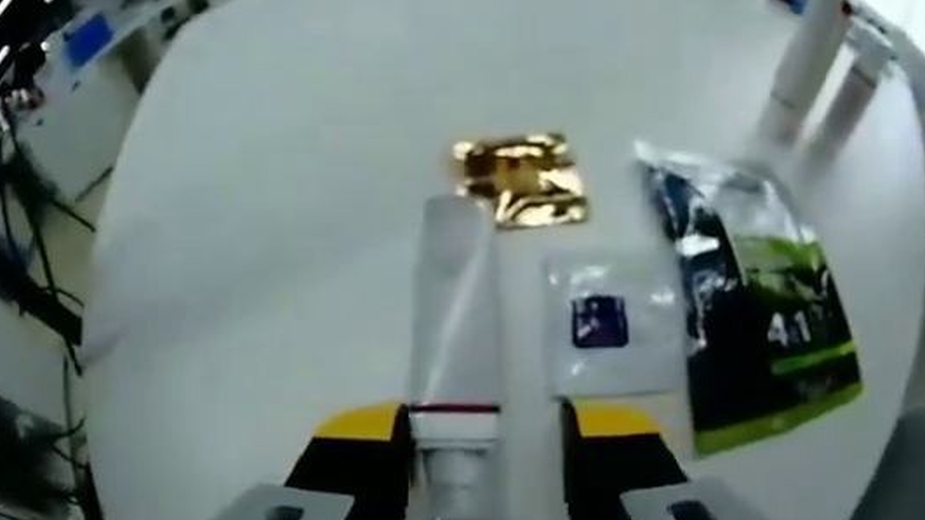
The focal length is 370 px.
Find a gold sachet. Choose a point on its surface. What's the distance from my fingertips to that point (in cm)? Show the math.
Where the fingertips would meet: at (463, 389), depth ~ 12.4 cm
Gold sachet: at (520, 180), depth ~ 18.3 cm
Forward = object depth - fingertip depth = 18.3 - 12.4 = 5.9 cm
Right of the fingertips ~ 2.8 cm
Down from the fingertips ~ -8.4 cm
Total distance = sqrt(forward**2 + right**2 + down**2) = sqrt(5.9**2 + 2.8**2 + (-8.4)**2) = 10.6 cm
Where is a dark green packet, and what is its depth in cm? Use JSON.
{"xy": [750, 317], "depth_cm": 12.9}
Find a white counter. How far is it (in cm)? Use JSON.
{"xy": [298, 133], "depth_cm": 22.1}
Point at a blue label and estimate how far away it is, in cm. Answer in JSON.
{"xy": [611, 324], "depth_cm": 13.7}
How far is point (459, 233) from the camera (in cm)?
13.4
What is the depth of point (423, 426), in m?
0.098
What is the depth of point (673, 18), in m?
0.325
